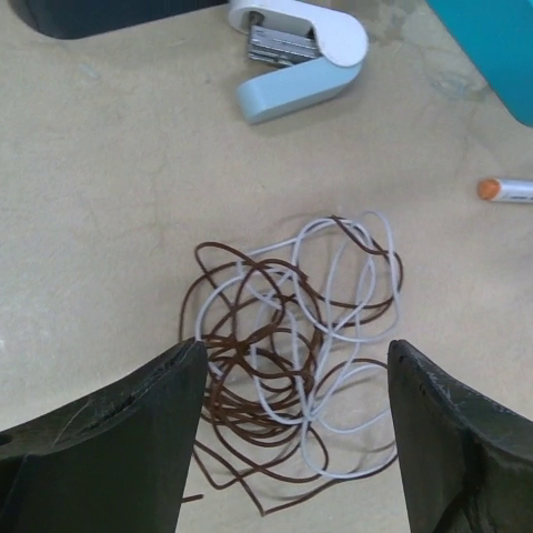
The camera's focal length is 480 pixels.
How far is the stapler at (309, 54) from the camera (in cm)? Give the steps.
Physical span ~ 5.3 cm
Edges: (257, 60), (366, 48)
Span in pixels = sqrt((366 - 257)**2 + (60 - 48)**2) = 110 px
Distance from the camera = focal length * physical span / span in pixels = 480 * 5.3 / 110 = 23.1 cm
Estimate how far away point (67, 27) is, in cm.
20.2
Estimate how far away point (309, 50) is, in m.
0.23
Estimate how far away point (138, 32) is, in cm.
22.2
